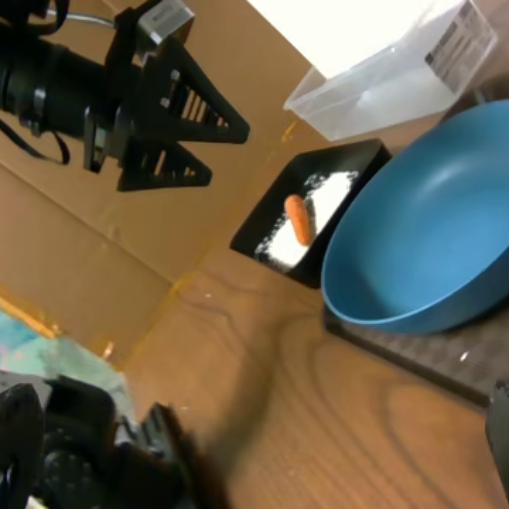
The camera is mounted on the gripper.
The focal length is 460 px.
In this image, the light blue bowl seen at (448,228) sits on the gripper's right.
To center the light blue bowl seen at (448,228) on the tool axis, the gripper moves 15.6 centimeters right and 6.5 centimeters down.
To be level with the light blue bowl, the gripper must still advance 27.5 centimeters.
